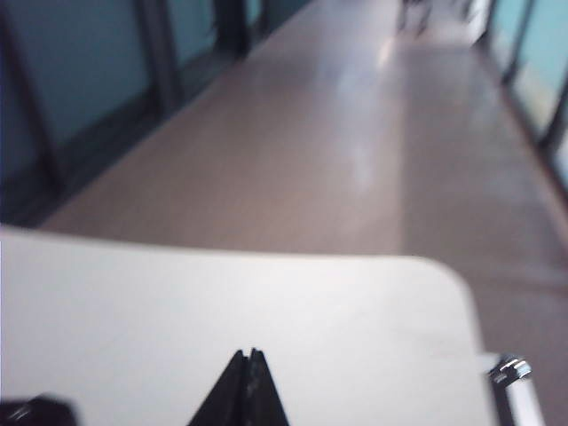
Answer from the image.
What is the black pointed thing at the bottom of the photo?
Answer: It looks like the tip of the gripper's fingers.
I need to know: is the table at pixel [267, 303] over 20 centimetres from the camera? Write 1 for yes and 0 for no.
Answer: 1
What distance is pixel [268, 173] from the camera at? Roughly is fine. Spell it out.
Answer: one hundred eighty centimetres
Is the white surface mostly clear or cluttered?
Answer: Mostly clear
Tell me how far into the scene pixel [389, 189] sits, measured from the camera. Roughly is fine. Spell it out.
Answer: one hundred sixty-six centimetres
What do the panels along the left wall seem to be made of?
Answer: Glass
